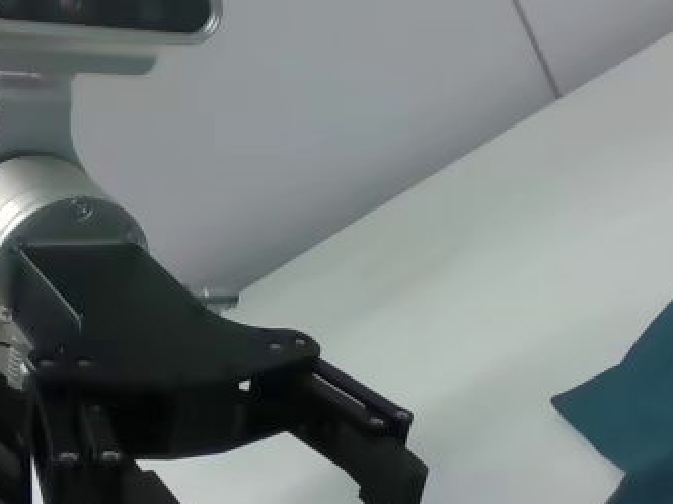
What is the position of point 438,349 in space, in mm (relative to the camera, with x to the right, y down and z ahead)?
(51, 48, 607)

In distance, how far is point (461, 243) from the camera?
706mm

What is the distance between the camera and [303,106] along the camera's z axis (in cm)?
83.7

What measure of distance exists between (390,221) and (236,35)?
159mm

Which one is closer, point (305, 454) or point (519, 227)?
point (305, 454)

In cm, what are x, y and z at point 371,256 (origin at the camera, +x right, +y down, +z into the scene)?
(2.2, 0.3, 76.3)

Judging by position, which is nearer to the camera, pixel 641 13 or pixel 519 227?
pixel 519 227

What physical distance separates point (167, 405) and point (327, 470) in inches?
9.79

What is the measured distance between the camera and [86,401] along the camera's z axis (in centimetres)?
31.1

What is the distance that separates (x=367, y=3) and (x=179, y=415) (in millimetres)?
549

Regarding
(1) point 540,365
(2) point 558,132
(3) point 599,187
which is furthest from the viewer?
(2) point 558,132

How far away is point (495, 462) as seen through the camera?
496 millimetres

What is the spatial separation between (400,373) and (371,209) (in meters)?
0.272

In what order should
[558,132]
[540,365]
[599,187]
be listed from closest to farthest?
[540,365] < [599,187] < [558,132]

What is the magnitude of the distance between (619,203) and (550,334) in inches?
4.44

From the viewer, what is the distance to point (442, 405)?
558mm

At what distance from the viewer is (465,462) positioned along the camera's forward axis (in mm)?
507

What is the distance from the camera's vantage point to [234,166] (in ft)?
2.759

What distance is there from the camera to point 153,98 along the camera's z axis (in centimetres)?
81.0

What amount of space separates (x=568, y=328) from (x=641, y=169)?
0.465 feet

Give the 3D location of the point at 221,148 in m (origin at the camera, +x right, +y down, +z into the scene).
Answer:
(-0.078, -0.071, 0.834)

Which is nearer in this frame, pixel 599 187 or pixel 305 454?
pixel 305 454

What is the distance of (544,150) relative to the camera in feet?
2.487
